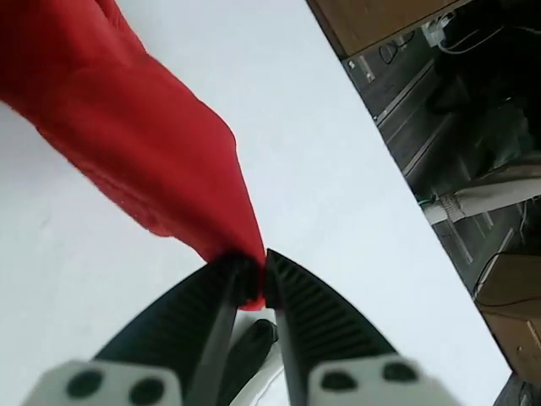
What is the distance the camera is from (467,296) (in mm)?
503

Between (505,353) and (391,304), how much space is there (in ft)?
5.03

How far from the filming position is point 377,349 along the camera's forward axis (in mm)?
87

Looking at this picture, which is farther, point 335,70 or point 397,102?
point 397,102

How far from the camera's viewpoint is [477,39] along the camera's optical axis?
1641 mm

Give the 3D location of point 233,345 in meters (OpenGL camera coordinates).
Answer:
(-0.037, -0.118, -0.317)

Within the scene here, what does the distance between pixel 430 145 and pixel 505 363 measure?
1.24 m

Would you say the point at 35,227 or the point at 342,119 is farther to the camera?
the point at 342,119

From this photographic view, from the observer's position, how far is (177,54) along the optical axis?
30.4 cm

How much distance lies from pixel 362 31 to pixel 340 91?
3.207 ft

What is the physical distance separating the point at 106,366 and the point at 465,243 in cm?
181.8

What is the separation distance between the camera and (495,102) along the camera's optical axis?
169.8 cm

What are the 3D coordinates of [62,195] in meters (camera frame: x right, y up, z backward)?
(-0.147, 0.005, -0.260)

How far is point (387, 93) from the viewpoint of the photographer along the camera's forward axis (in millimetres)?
1515

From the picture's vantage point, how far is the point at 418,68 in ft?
5.32

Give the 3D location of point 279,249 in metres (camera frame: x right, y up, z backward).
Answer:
(0.001, -0.042, -0.350)

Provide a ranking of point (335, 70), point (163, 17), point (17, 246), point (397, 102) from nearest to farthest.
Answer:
point (17, 246) < point (163, 17) < point (335, 70) < point (397, 102)

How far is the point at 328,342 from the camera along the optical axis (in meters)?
0.09

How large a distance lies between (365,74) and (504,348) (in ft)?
4.16

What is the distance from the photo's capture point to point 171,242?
0.30 m

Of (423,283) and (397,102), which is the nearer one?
(423,283)

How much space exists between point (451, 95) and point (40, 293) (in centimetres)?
183.6

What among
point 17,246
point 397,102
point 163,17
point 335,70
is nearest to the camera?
point 17,246
